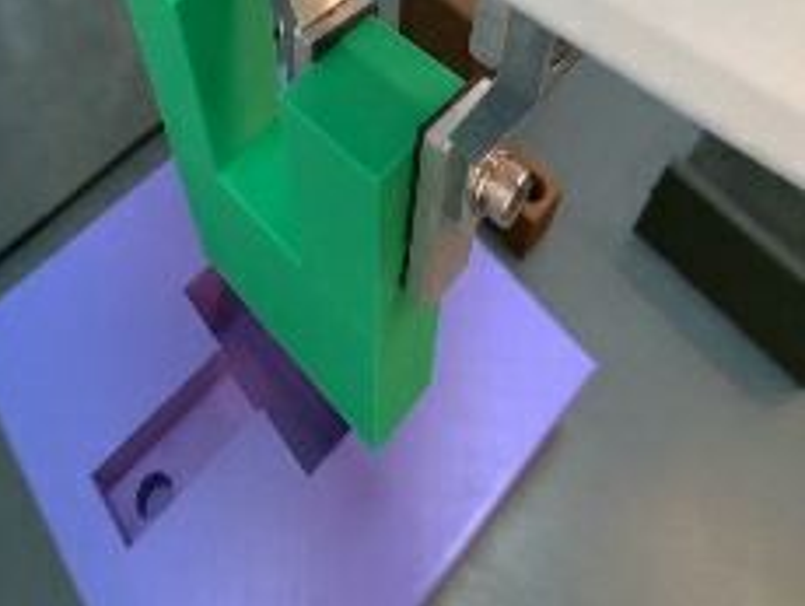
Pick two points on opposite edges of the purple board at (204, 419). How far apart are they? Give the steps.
True size ≈ 23.8 cm
Edges: (24, 282), (431, 591)
Size in the image = √((431 − 24)² + (591 − 282)²) = 511 px
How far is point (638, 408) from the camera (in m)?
0.315
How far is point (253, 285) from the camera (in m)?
0.206
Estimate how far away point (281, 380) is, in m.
0.312
